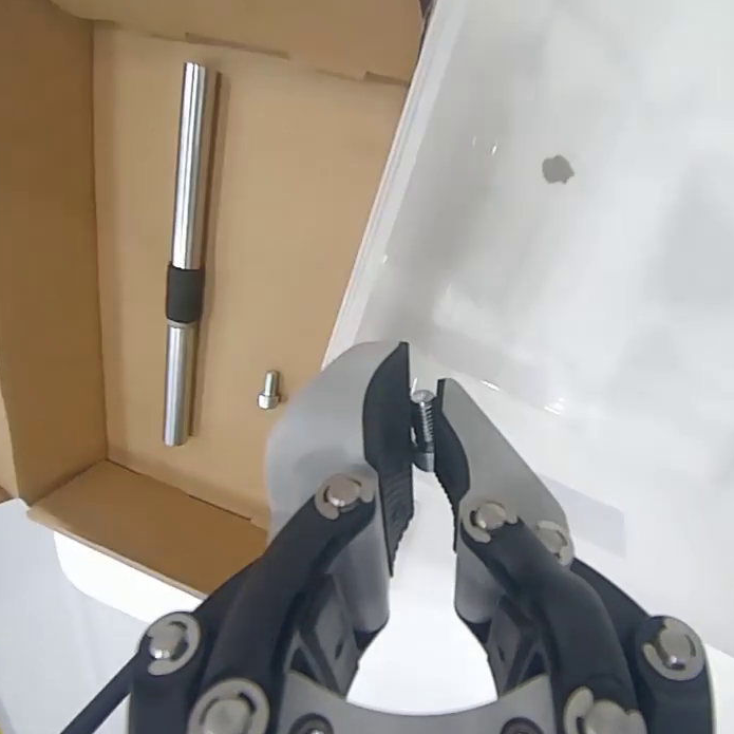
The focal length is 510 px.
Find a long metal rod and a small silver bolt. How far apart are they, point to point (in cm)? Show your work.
Long metal rod: pixel (185, 251), depth ≈ 27.6 cm
Small silver bolt: pixel (426, 435), depth ≈ 12.7 cm
Difference across the image ≈ 14.9 cm
Depth difference = 27.6 − 12.7 = 14.9 cm
Straight-line distance = √(difference across the image² + depth difference²) = √(14.9² + 14.9²) = 21.1 cm
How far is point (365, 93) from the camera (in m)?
0.23
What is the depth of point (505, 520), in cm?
9.2
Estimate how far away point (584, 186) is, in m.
0.21
